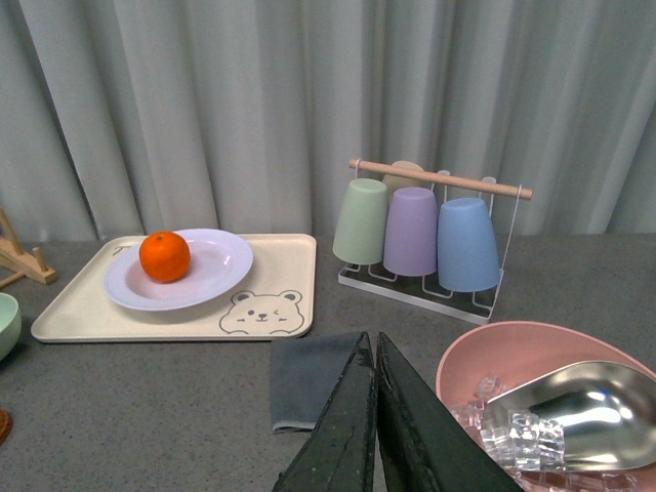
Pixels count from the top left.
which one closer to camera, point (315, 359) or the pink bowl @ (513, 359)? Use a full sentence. Of point (315, 359) and the pink bowl @ (513, 359), the lower depth value goes to the pink bowl @ (513, 359).
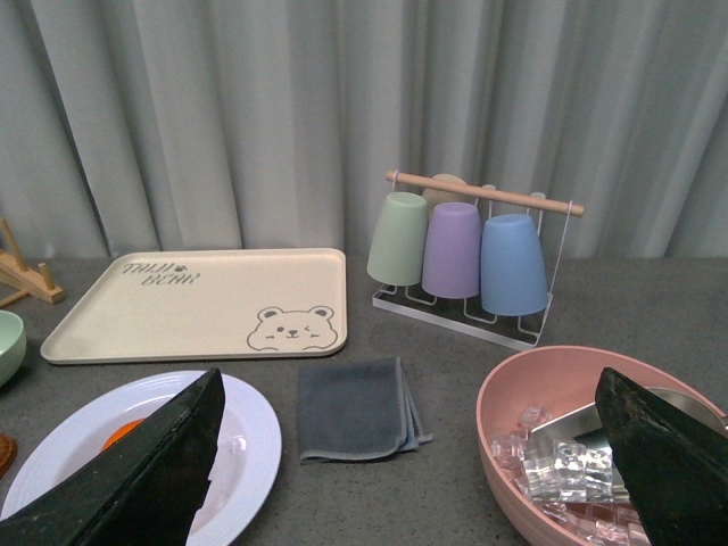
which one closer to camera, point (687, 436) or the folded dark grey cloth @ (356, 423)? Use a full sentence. Of point (687, 436) and the folded dark grey cloth @ (356, 423), the lower depth value goes to point (687, 436).
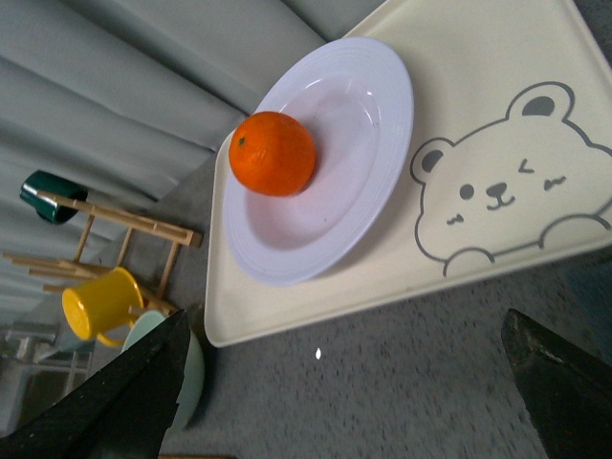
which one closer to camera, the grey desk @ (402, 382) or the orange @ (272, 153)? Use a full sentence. Of the grey desk @ (402, 382) and the orange @ (272, 153), the lower depth value goes to the grey desk.
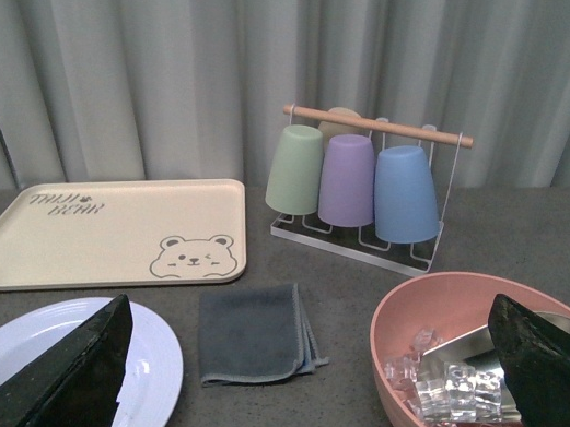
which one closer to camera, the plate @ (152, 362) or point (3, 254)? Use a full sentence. Of the plate @ (152, 362) and point (3, 254), the lower depth value goes to the plate @ (152, 362).
